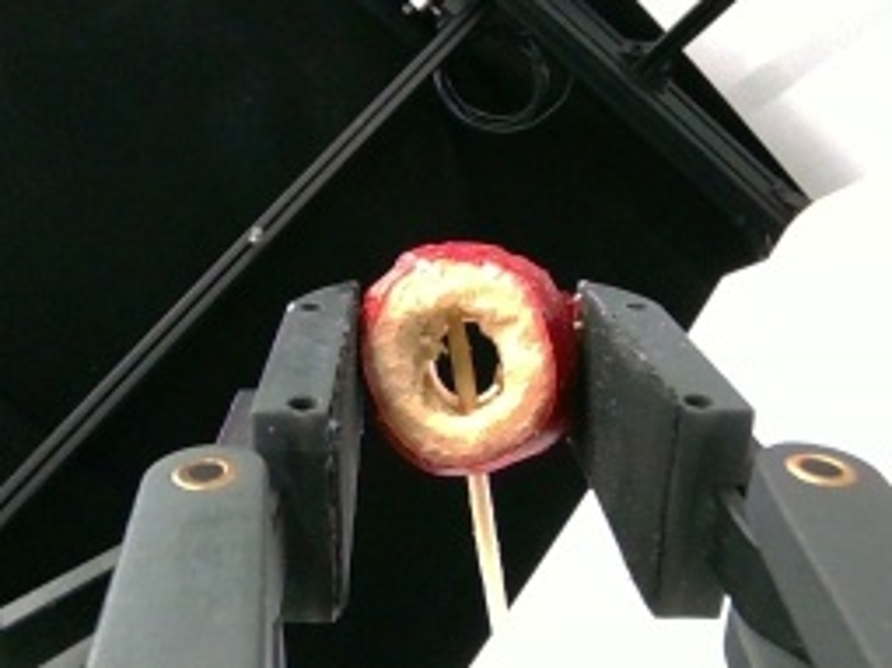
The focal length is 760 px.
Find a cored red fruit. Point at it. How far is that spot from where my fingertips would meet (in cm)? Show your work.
Where the fingertips would meet: pixel (464, 344), depth ≈ 11.2 cm
Cored red fruit: pixel (463, 281), depth ≈ 9.5 cm
Forward = object depth − fingertip depth = 9.5 − 11.2 = -1.7 cm
Right of the fingertips ≈ -0.1 cm
Down from the fingertips ≈ -0.9 cm
Distance = √(forward² + right² + down²) = √((-1.7)² + (-0.1)² + (-0.9)²) = 1.9 cm
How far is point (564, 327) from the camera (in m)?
0.10
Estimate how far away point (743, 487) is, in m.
0.07
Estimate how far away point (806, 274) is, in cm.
48.7
